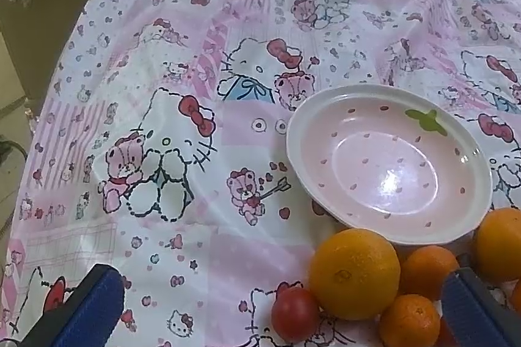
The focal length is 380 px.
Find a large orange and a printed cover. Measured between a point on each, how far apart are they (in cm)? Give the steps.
Large orange: at (354, 274), depth ≈ 22.6 cm
Printed cover: at (188, 45), depth ≈ 42.2 cm
Offset in the image plane ≈ 26.0 cm
Depth offset = 42.2 - 22.6 = 19.6 cm
Straight-line distance = sqrt(offset in the image plane^2 + depth offset^2) = sqrt(26.0^2 + 19.6^2) = 32.6 cm
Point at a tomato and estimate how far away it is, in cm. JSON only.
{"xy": [295, 314], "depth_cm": 22.4}
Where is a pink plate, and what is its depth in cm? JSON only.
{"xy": [298, 149], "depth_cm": 32.7}
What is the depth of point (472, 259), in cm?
27.4
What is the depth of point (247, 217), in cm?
28.4
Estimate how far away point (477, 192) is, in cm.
31.5
